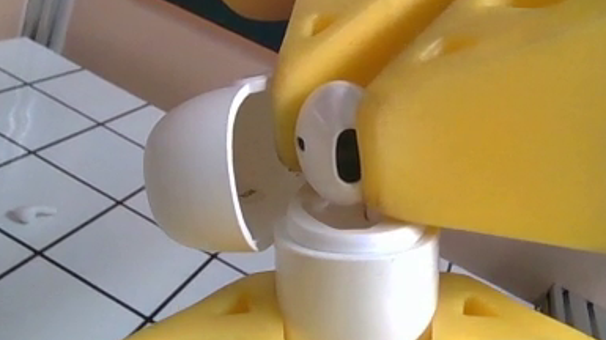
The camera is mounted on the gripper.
Is this statement false or true: the lid is not to the left of the white earbud at (x=328, y=139)?
1) true
2) false
Answer: 2
To crop this photo so the white earbud at (x=328, y=139) is cut out but the lid stays in, which side should be trimmed: right or left?
1) right
2) left
Answer: 1
